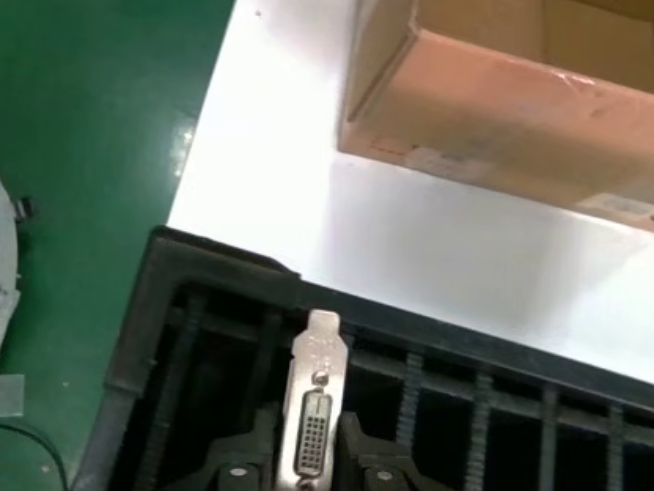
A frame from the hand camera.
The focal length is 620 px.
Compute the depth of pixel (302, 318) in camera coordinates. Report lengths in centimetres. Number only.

32.1

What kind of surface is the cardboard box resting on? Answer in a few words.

A plain white surface

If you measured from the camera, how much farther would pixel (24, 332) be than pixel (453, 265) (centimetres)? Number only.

54.2

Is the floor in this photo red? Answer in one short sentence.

No, the floor is green.

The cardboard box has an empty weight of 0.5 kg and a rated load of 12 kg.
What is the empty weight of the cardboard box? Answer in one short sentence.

The cardboard box weighs 0.5 kg when empty.

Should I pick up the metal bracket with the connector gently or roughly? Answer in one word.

Gently

